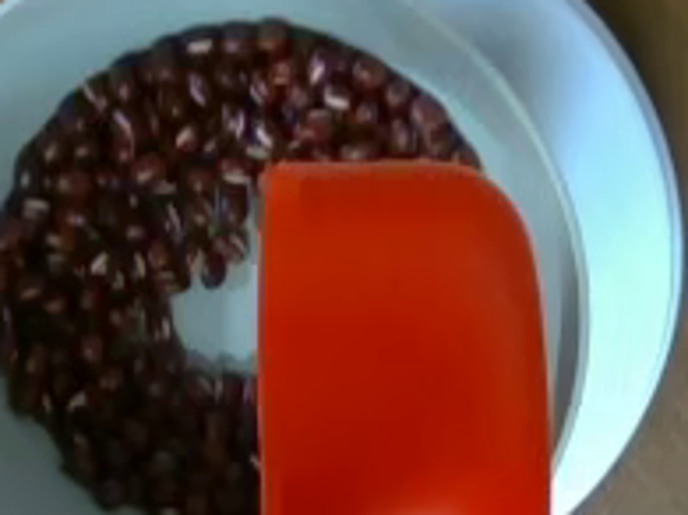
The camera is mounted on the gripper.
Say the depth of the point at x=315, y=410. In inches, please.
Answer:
about 4.0 inches
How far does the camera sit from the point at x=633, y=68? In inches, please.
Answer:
about 9.1 inches
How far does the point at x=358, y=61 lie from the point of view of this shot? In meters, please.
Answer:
about 0.208 meters
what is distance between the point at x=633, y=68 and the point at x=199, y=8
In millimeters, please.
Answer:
about 87 millimeters
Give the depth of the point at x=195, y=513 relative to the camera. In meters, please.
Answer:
about 0.222 meters
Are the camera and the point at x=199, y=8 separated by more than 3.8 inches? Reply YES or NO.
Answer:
YES
